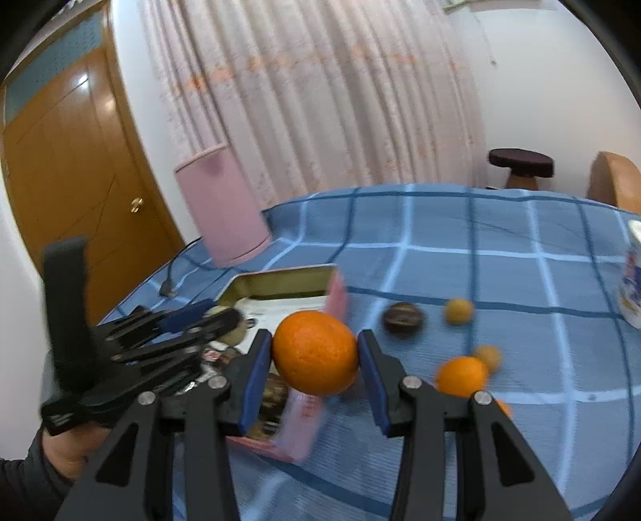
> What's the range from the camera to the spot at pixel (243, 223)? Answer in a sentence.
Its depth is about 44.8cm.
> What's the range from the camera to the tin at pixel (281, 281)? Answer in a sentence.
Its depth is about 30.0cm.
> What's the range from the camera to the dark fruit at pixel (403, 318)? Answer in a sentence.
Its depth is about 20.9cm.
> What's the range from the camera to the blue checked cloth at pixel (521, 321)? Answer in a sentence.
Its depth is about 17.4cm.
> What's the range from the camera to the spot at pixel (214, 227)? Answer in a sentence.
Its depth is about 43.2cm.
> What's the range from the camera to the spot at pixel (335, 164)? Answer in a sentence.
Its depth is about 121.6cm.
> depth from camera for the spot at pixel (266, 359)
Tell me briefly.
Somewhere near 10.3cm.
> What's the distance to the spot at pixel (488, 210) from the camera position? Answer in a sentence.
That's 29.1cm.
